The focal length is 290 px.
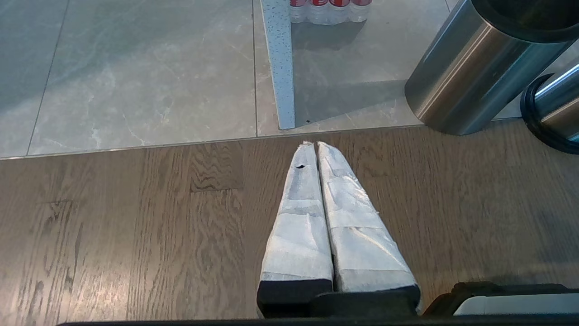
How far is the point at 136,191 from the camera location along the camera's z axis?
742mm

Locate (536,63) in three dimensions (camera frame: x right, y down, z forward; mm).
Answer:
(451, -193, 528)

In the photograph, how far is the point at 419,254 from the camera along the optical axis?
2.209 ft

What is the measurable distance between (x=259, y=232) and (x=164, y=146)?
0.346 m

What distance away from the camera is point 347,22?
91.9cm

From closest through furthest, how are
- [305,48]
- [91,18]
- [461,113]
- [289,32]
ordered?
[289,32], [461,113], [305,48], [91,18]

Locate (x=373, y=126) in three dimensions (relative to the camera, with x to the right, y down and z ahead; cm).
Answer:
(22.8, -11.6, 78.9)

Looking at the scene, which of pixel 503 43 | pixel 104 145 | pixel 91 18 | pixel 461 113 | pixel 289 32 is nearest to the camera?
pixel 289 32

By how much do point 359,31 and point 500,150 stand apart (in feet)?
1.720

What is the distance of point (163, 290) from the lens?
65.8 centimetres

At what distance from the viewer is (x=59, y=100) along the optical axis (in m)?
0.848

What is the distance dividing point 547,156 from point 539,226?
7.47 inches

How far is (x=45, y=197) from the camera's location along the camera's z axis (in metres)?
0.747

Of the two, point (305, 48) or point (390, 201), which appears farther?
point (305, 48)

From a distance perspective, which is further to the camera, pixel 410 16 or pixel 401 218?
pixel 410 16

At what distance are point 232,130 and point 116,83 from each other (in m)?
0.389

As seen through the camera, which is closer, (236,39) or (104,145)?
(104,145)

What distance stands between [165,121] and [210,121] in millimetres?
127

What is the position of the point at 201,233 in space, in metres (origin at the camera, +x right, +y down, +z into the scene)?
(-0.207, 0.153, 0.699)

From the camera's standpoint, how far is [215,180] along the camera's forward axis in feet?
2.448

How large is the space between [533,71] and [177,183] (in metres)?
0.801

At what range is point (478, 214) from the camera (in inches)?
27.52

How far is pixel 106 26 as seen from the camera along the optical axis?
94.7cm
